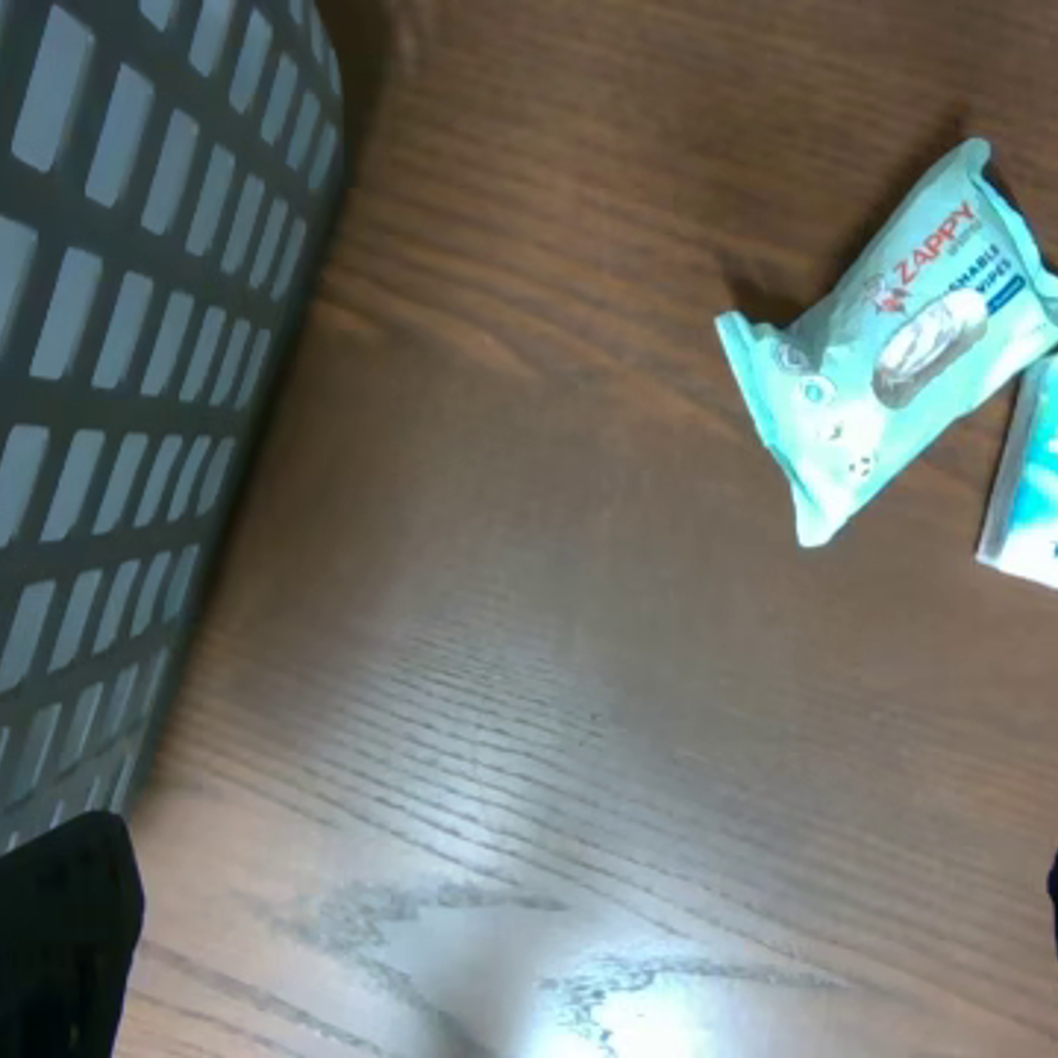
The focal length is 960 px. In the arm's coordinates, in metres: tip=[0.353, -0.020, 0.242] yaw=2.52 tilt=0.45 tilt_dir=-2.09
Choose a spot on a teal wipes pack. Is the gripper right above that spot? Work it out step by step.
Teal wipes pack: pixel (947, 310)
Spot straight below the gripper: (618, 619)
Gap right in the image ≈ 0.103 m
Gap up in the image ≈ 0.102 m
Image right, in the arm's axes = (cos(yaw), sin(yaw)) = (cos(2.52), sin(2.52)) = (-0.813, 0.582)
Image up, in the arm's axes = (-sin(yaw), cos(yaw)) = (-0.582, -0.813)
Move = gap right × image right + gap up × image up = 0.103 × (-0.813, 0.582) + 0.102 × (-0.582, -0.813) = (-0.143, -0.023) m
New position = tip + move = (0.353, -0.020) + (-0.143, -0.023) = (0.210, -0.043) m
Length of the move = √((-0.143)² + (-0.023)²) = 0.145 m
Lined up (within 0.02 m)? 0.145 ≥ 0.02, so no
